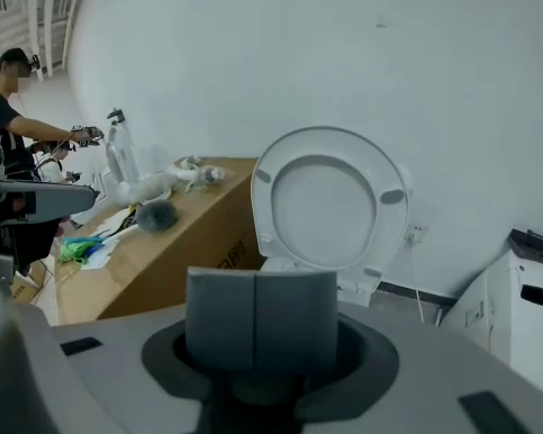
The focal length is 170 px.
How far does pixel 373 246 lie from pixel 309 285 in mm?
319

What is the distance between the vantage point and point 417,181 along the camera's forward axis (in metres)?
0.402

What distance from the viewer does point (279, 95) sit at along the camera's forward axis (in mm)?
450

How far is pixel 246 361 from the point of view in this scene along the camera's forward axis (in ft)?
0.216

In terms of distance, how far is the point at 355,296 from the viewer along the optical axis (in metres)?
0.443

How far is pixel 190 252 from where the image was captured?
421 millimetres

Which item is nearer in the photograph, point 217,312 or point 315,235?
point 217,312

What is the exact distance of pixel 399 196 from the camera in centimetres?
24.9

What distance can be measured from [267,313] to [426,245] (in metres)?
0.724

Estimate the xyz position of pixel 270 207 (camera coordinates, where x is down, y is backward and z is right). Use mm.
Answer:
(-23, -417, -3)

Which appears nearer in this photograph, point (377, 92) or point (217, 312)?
point (217, 312)

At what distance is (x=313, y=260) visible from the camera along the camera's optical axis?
461 mm

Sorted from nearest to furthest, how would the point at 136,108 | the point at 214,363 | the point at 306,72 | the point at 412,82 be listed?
the point at 214,363
the point at 412,82
the point at 306,72
the point at 136,108

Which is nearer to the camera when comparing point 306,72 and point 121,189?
point 306,72

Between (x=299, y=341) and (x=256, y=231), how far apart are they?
16.90 inches

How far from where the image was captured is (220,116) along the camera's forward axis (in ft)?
1.966

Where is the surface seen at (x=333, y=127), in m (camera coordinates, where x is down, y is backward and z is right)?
(-0.151, -0.256, 0.104)

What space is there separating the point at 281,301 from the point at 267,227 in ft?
1.287

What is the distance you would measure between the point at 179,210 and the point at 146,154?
1.042 metres

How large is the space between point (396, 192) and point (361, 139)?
0.354 feet

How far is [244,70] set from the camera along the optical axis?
0.441m

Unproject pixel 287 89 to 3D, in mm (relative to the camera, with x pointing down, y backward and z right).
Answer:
(-376, -427, 46)

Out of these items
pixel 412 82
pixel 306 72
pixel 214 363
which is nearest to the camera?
pixel 214 363
